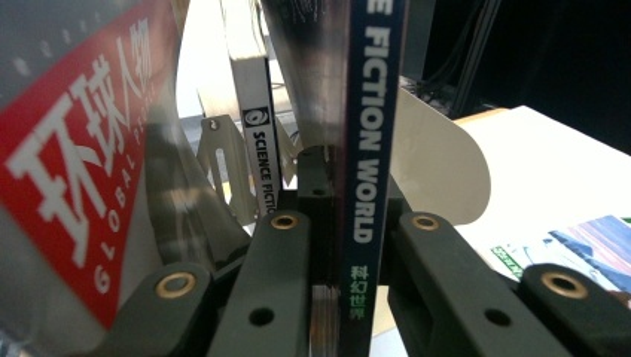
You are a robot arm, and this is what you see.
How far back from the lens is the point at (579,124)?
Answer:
It's 127.5 cm away.
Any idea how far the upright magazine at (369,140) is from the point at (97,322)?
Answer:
Looks like 6.5 cm.
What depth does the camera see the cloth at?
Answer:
No cloth in view, so I can't say.
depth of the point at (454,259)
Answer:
Roughly 6.4 cm.
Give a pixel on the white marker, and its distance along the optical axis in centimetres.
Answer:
I'd need a view that shows the white marker, and this one doesn't.
